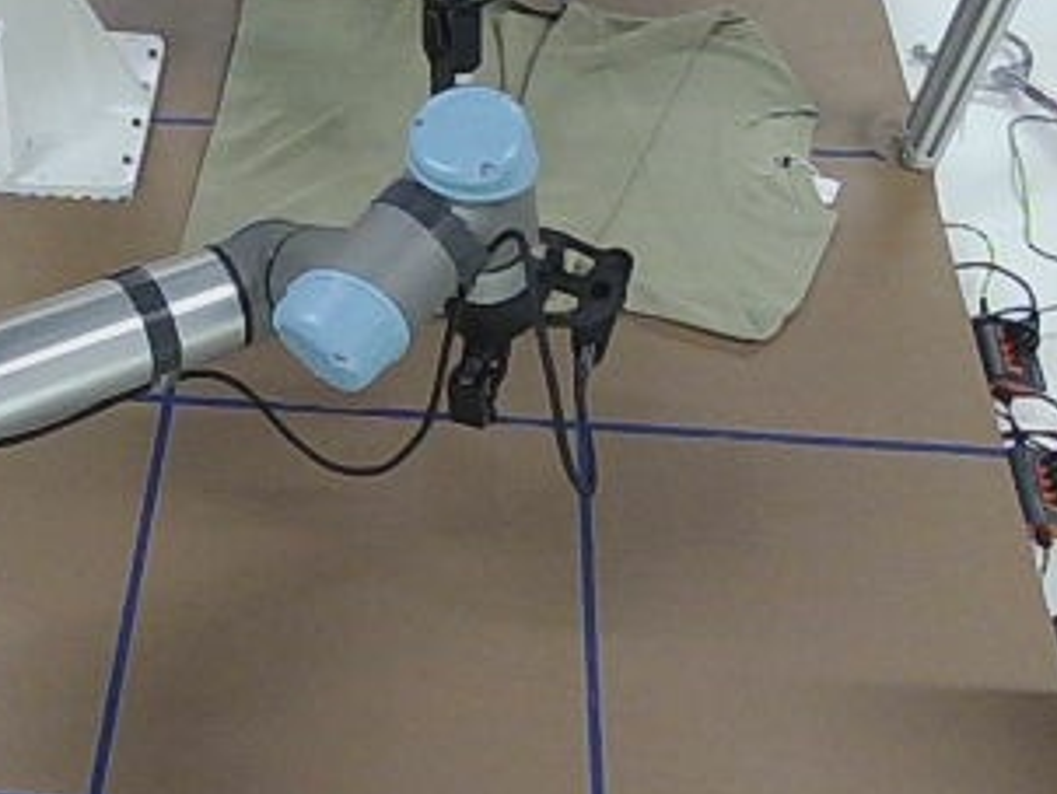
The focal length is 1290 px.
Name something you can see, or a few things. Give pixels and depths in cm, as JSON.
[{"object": "long reacher grabber tool", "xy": [1013, 71], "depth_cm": 168.6}]
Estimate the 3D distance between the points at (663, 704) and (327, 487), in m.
0.351
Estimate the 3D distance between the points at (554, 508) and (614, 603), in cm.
10.6
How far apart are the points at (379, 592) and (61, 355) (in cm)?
42.2
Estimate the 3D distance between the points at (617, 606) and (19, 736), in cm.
51.7
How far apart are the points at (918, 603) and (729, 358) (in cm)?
29.9
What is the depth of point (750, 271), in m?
1.345
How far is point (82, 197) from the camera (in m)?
1.403
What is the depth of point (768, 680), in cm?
108.2
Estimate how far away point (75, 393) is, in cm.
82.4
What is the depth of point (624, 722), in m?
1.060
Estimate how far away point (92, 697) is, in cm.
107.3
